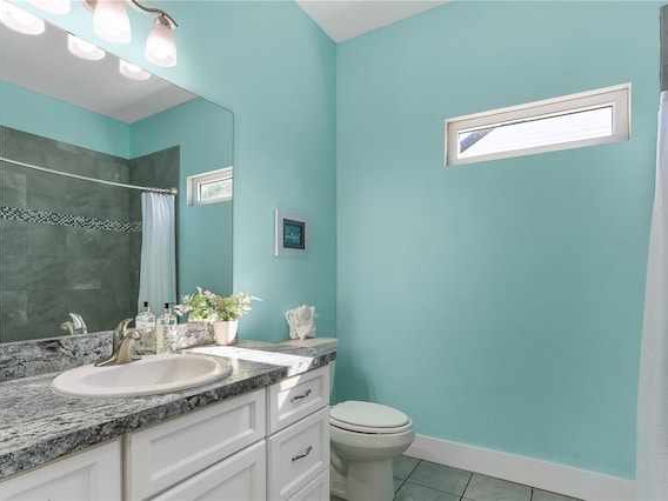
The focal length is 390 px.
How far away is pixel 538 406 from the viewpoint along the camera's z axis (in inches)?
82.5

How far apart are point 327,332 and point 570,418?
1.47 m

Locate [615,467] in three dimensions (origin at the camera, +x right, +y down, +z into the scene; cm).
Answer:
(139, 107, 191)

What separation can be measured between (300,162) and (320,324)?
106cm

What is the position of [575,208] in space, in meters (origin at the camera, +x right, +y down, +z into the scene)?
(1.26, -0.22, 2.02)

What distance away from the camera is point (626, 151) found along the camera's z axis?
75.3 inches

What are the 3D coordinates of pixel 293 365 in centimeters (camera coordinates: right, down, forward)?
(-14, 40, 134)

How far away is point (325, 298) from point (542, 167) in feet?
5.01

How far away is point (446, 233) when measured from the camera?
2.36m

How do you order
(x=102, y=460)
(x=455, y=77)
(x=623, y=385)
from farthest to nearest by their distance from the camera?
(x=455, y=77) > (x=623, y=385) > (x=102, y=460)

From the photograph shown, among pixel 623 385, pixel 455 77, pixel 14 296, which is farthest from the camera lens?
pixel 455 77

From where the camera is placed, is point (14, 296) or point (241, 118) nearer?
point (14, 296)

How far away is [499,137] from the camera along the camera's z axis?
7.55 ft

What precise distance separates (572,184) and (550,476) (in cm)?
155

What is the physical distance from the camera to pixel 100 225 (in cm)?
141

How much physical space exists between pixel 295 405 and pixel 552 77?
212 cm

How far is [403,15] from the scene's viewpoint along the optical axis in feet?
8.26

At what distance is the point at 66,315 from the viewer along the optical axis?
51.1 inches

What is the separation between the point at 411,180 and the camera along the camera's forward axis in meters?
2.50

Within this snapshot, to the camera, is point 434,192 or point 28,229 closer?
point 28,229

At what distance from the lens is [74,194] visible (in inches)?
52.4

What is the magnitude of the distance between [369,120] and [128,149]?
1642 millimetres
